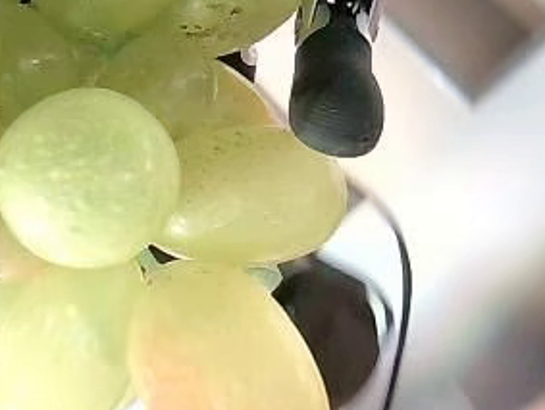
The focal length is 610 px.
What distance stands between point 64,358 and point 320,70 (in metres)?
0.07

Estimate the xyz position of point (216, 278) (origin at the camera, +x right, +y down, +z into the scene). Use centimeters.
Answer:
(-1.0, 1.3, 10.5)

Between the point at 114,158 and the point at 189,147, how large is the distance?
21 millimetres

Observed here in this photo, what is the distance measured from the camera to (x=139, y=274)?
0.338ft

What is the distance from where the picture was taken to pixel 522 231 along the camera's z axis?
46.73 inches

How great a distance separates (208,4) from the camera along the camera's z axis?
11.0cm

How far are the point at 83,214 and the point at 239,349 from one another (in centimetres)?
3.6

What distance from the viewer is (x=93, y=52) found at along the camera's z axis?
4.15 inches

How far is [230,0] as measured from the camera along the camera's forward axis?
0.11 meters

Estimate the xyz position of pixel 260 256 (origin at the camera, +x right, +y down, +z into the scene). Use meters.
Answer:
(-0.002, 0.009, 0.108)

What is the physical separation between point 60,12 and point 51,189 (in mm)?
37

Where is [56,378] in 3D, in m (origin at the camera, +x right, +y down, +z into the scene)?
(-0.037, 0.030, 0.104)

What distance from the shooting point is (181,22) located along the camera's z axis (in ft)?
0.36

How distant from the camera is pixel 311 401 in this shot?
0.11 metres

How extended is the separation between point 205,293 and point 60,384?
0.03 meters

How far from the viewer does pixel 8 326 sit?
0.10m

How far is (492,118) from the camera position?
47.31 inches

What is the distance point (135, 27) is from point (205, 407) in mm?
65
